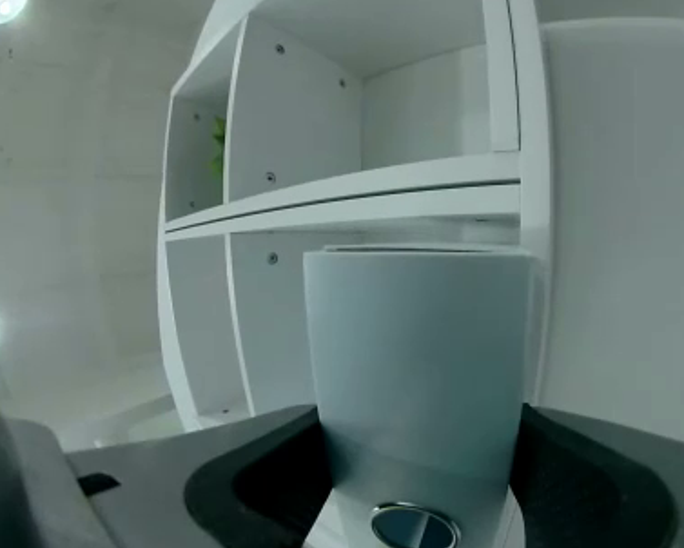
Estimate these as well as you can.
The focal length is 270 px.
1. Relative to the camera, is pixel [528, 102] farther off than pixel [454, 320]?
Yes
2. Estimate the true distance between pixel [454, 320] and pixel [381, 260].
23 mm
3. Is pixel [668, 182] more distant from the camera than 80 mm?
Yes
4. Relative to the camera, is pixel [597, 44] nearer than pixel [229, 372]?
Yes
